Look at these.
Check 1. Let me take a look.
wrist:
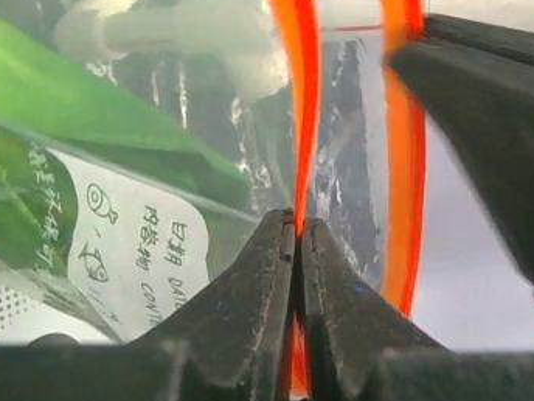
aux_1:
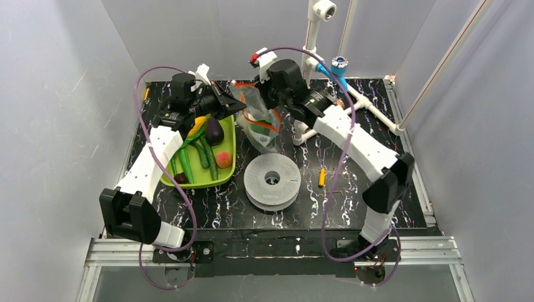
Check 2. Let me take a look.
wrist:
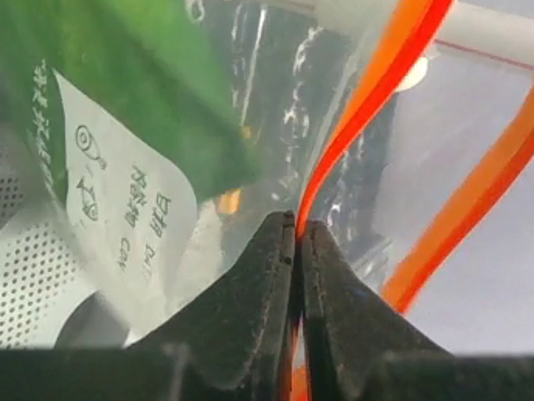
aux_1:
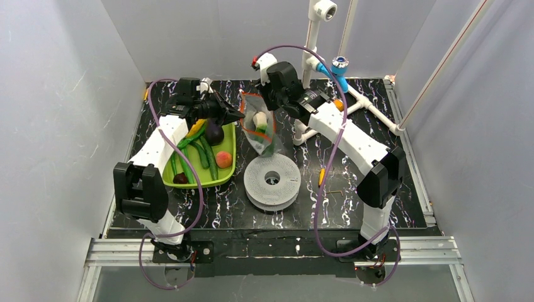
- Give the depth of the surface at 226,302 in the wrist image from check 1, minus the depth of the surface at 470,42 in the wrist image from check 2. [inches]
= -7.8
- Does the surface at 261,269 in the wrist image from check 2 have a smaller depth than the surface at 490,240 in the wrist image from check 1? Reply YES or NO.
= YES
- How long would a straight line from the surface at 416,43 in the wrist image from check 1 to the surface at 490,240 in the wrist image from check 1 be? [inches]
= 28.0
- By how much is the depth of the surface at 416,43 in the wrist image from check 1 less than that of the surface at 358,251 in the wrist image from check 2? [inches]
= 27.7
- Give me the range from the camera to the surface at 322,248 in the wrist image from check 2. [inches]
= 4.6
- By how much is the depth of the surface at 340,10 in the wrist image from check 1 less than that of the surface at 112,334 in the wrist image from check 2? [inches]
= 1.9
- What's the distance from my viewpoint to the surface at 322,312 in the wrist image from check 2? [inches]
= 3.5
